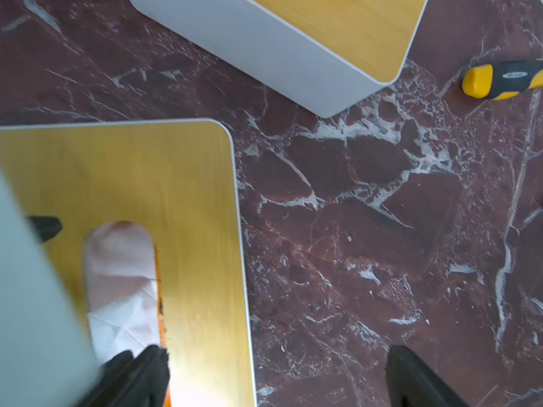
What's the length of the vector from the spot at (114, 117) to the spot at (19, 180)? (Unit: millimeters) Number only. 111
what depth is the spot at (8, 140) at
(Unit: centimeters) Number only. 14
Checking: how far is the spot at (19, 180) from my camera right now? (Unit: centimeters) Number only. 14
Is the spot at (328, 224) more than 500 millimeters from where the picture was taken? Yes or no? No.
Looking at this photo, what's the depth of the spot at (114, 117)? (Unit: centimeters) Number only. 24
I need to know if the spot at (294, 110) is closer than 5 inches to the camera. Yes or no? No.
